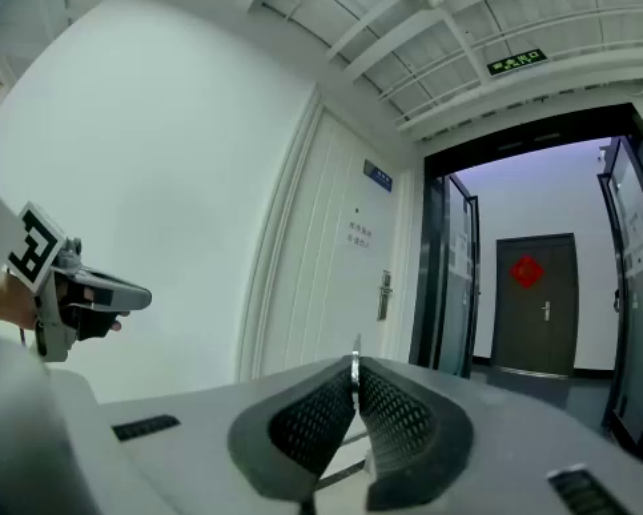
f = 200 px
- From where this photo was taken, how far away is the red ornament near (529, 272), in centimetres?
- Roughly 225.5 centimetres from the viewpoint.
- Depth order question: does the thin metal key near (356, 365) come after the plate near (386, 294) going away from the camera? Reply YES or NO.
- NO
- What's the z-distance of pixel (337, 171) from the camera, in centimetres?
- It's about 113.5 centimetres away.
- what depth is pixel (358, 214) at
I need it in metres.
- Close to 1.207 metres.
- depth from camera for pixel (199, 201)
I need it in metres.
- The depth is 0.706 metres.
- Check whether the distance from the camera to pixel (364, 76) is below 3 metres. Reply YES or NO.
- YES
